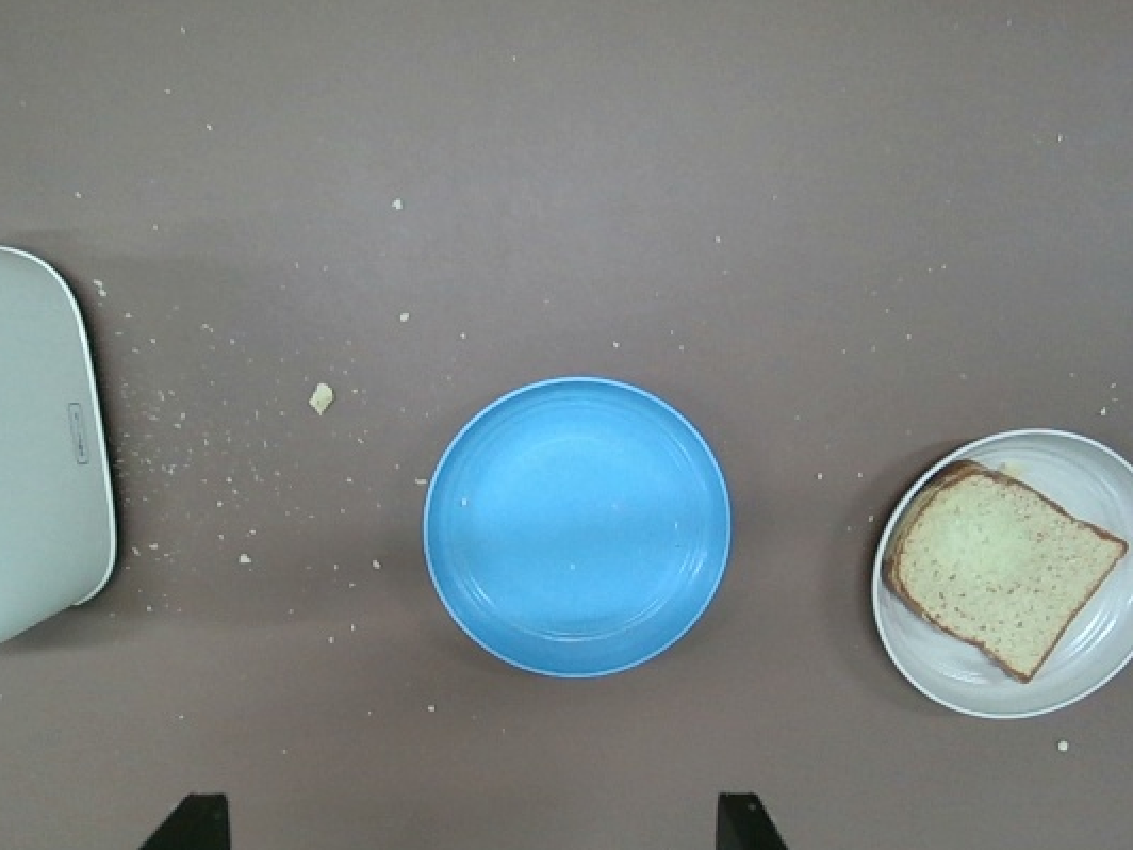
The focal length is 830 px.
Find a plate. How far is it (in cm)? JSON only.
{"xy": [576, 516], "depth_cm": 54.9}
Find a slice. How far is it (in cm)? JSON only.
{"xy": [993, 563], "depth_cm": 54.3}
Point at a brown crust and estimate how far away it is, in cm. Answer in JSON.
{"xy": [963, 469], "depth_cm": 53.4}
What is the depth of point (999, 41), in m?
0.51
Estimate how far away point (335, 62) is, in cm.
50.1
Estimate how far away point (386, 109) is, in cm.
50.7
